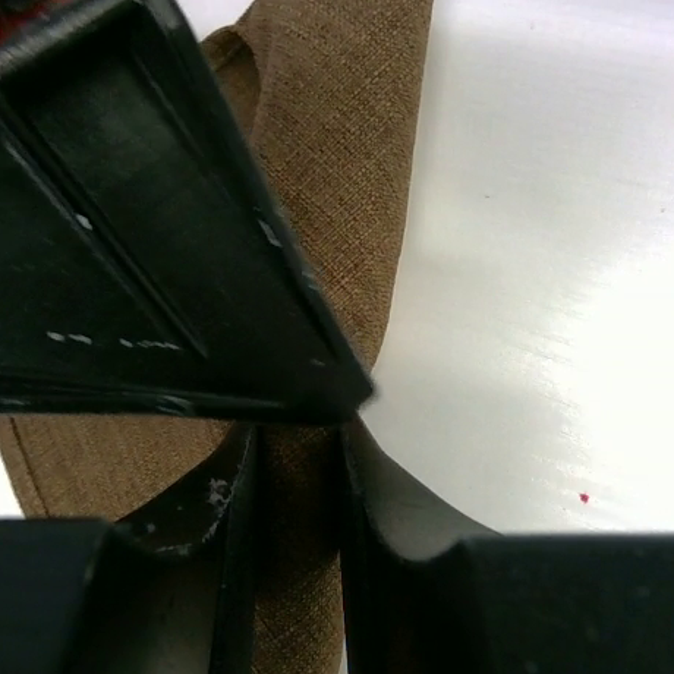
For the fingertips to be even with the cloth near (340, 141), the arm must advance 4.0 cm.
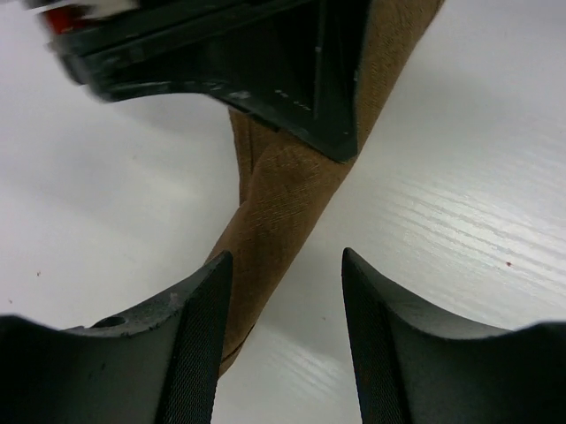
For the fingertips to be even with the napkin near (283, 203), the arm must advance 3.0 cm.
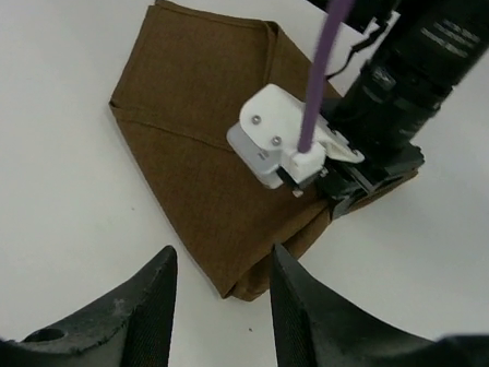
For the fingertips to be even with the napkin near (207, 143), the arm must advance 23.3 cm.
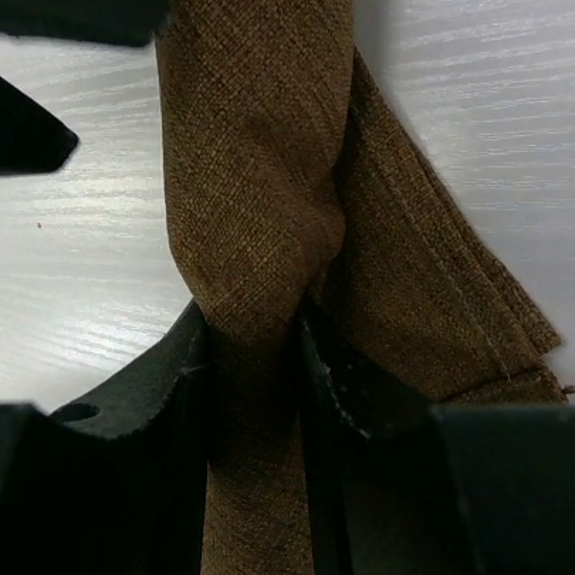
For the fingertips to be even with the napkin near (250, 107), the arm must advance 1.3 cm.
